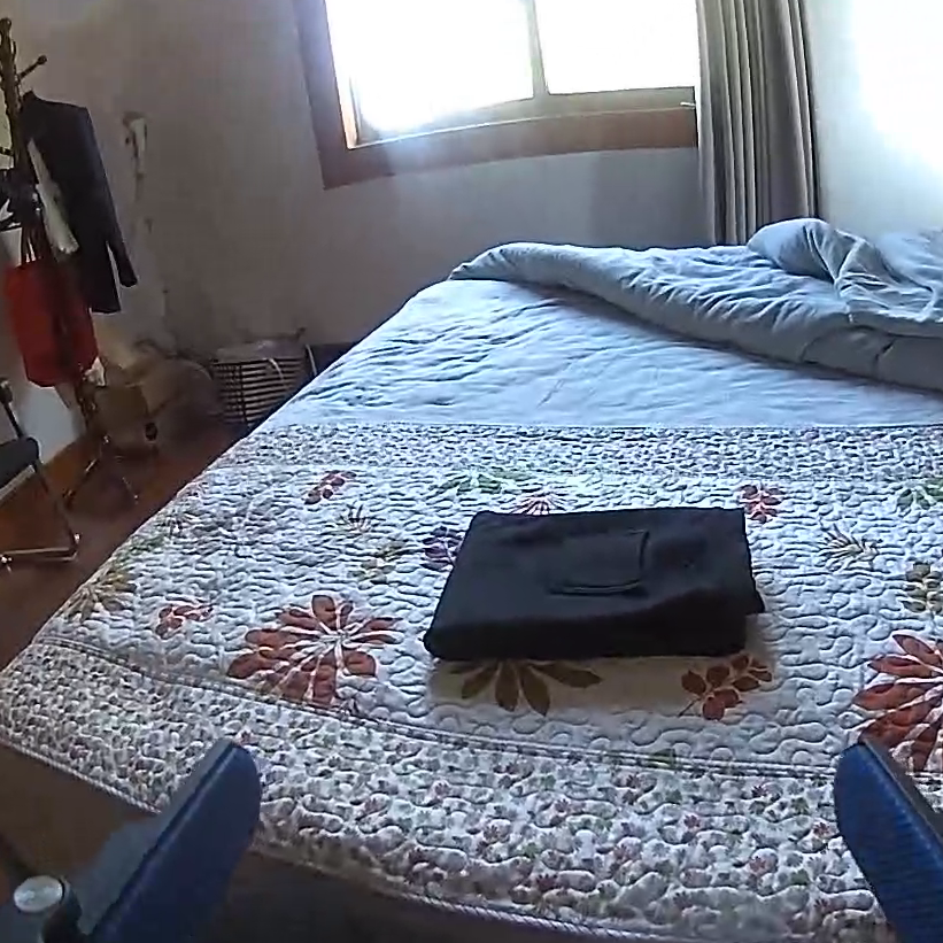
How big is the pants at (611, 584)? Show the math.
True size ≈ 30.6 cm
Edges: (443, 589), (753, 581)
Size in pixels = √((753 - 443)² + (589 - 581)²) = 310 px
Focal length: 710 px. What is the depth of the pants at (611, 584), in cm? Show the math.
Distance from the camera = focal length · true size / size in pixels = 710 · 30.6 / 310 = 70.1 cm
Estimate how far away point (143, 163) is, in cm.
223.4
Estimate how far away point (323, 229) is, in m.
2.456
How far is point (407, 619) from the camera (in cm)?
73.1
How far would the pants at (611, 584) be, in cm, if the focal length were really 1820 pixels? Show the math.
Distance from the camera = focal length · true size / size in pixels = 1820 · 30.6 / 310 = 179.7 cm
